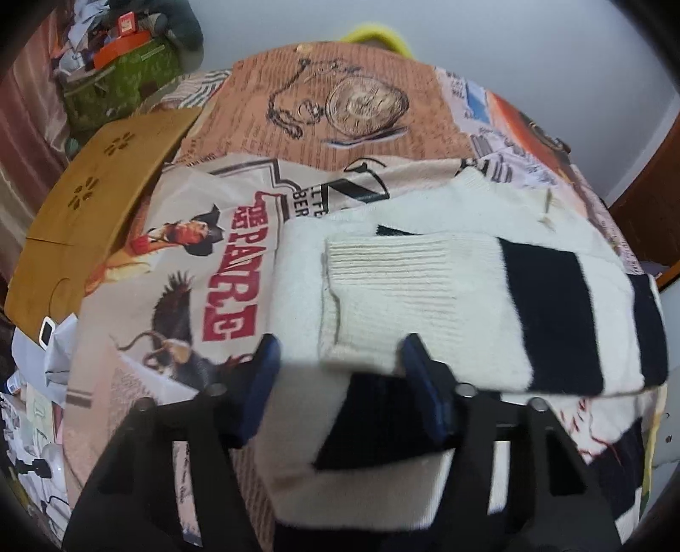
Give the 3D distance separating the surface at [559, 207] and the surface at [530, 134]. Use centimetres.
29.8 cm
From the camera, how far is the surface at [423, 118] in centimetres?
32.2 cm
How much further from the camera does the surface at [530, 134] appear to be than the surface at [151, 434] in centimetres?
32.7 cm
need distance the surface at [248, 254] to the surface at [423, 118]
Use centimetres.
31.4 cm
Tell me how far into the scene the surface at [559, 207] sits, measured from the camera. Use centimetres.
21.9 cm
Is the surface at [331, 340] more than 5 cm from where the picture was taken? Write 1 for yes and 0 for no.
1
The surface at [248, 254] is how far from the camera in centimetres?
20.2 cm
